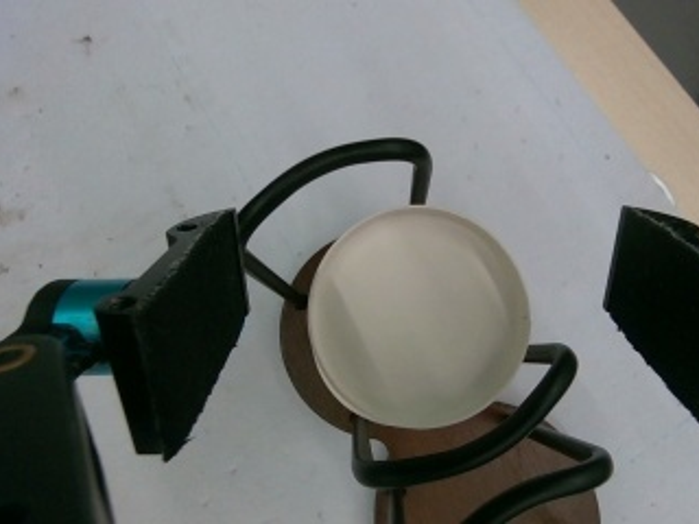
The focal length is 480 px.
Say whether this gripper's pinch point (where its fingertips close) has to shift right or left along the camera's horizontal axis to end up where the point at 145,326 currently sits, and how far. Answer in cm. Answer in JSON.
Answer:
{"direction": "left", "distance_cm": 4.7}

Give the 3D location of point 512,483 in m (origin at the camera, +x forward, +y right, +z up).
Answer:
(0.218, 0.077, -0.105)

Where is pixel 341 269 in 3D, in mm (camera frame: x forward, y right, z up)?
(111, -1, -2)

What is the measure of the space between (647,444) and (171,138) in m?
0.31

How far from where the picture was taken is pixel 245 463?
23.8 centimetres

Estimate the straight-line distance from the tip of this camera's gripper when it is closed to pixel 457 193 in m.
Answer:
0.16

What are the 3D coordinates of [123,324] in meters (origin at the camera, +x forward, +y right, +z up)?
(0.069, -0.031, -0.009)

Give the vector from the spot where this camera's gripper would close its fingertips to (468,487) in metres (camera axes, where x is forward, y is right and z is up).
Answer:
(0.107, 0.038, -0.098)

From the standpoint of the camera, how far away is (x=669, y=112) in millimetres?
266

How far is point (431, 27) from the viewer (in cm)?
28.5

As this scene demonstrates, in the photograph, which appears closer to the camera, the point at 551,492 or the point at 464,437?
the point at 551,492

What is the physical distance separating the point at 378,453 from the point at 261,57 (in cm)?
23.3

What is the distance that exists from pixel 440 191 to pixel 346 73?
0.09 metres

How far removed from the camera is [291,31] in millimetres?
291

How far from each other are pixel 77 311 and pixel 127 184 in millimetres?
214

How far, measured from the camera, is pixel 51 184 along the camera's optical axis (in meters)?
0.28

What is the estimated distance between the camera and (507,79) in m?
0.27

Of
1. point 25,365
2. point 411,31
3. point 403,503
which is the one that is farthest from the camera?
point 411,31

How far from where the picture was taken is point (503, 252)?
4.34 inches

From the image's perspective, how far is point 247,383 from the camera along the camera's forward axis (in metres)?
0.25

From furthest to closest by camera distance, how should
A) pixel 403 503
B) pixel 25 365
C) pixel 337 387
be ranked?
pixel 403 503, pixel 337 387, pixel 25 365

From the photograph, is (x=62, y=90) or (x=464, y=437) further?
(x=62, y=90)

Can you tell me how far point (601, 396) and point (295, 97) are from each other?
23.7cm

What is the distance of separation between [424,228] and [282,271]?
15.6 cm

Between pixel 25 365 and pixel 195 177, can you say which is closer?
pixel 25 365

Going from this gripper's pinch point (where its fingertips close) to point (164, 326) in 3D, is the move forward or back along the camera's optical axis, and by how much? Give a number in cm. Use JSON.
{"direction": "back", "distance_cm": 3.5}

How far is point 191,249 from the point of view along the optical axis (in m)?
0.09
